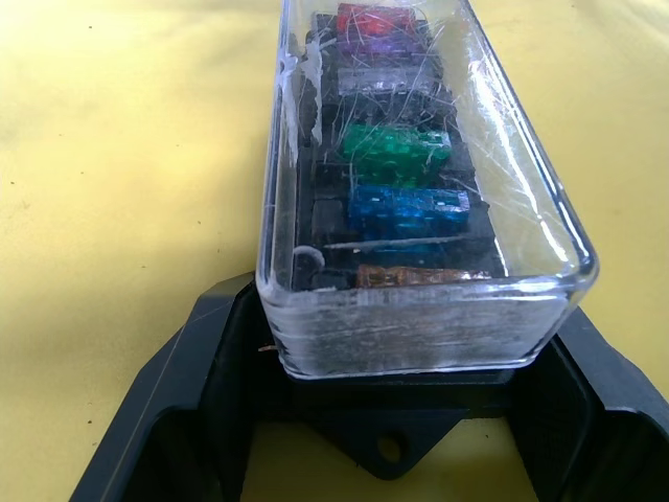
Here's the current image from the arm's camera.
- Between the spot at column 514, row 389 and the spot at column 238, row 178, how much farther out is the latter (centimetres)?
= 4.8
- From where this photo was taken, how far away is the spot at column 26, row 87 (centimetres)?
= 15.2
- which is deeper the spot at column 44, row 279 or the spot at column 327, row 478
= spot at column 44, row 279
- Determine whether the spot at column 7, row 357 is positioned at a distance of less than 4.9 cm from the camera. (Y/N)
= N
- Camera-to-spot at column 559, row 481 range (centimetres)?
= 6.3
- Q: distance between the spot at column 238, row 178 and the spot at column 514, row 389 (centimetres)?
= 9.0
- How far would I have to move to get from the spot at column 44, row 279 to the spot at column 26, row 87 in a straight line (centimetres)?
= 9.7
